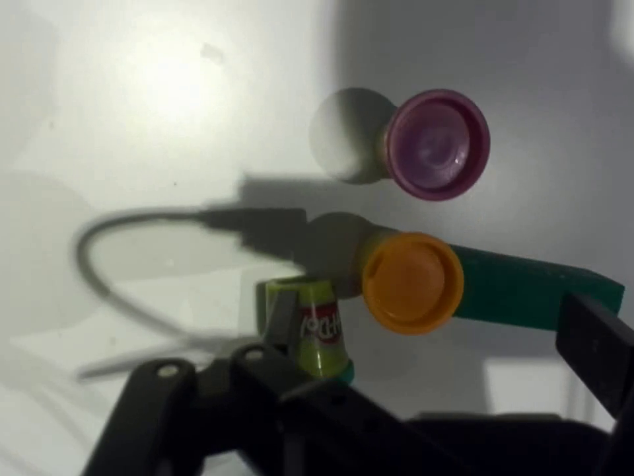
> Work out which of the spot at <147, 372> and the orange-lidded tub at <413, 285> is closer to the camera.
The spot at <147, 372>.
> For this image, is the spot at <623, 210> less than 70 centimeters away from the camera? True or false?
True.
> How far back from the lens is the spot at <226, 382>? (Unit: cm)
11.3 centimeters.
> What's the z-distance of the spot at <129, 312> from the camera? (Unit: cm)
27.7 centimeters.
